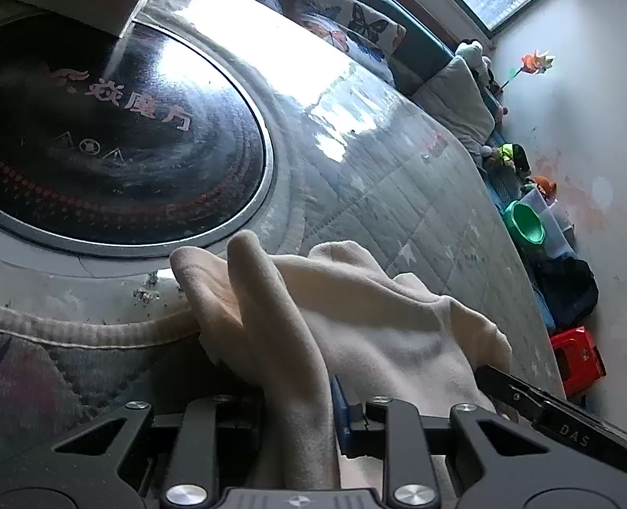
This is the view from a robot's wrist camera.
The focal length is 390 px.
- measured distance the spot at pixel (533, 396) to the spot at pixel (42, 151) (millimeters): 328
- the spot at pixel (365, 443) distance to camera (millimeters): 98
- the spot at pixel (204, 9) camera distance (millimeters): 355
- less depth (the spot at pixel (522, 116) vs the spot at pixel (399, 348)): spot at pixel (399, 348)
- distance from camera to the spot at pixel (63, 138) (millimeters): 172
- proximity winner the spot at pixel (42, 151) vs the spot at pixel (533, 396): spot at pixel (42, 151)
